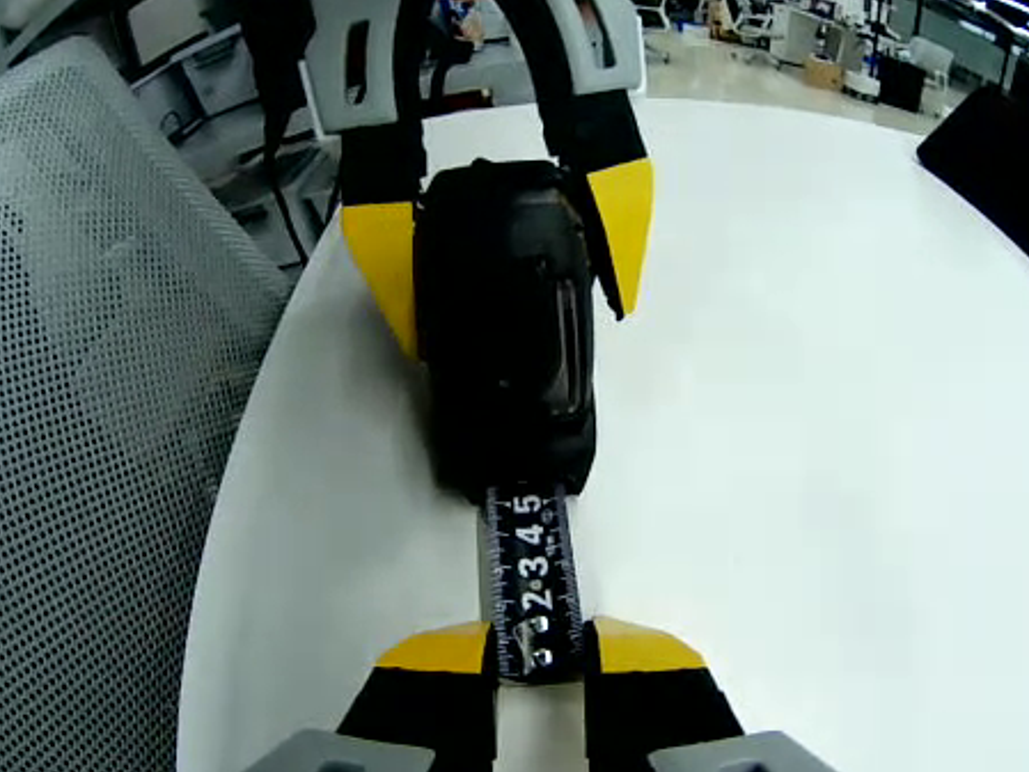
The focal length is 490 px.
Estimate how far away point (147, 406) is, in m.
0.158
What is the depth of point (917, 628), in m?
0.107
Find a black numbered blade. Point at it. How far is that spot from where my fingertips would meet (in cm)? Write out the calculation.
Where the fingertips would meet: pixel (542, 618), depth: about 12.5 cm
Black numbered blade: pixel (532, 564), depth: about 12.8 cm
Forward = object depth - fingertip depth = 12.8 - 12.5 = 0.3 cm
Right of the fingertips: about -0.3 cm
Down from the fingertips: about -1.6 cm
Distance = sqrt(forward^2 + right^2 + down^2) = sqrt(0.3^2 + (-0.3)^2 + (-1.6)^2) = 1.7 cm
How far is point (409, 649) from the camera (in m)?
0.086
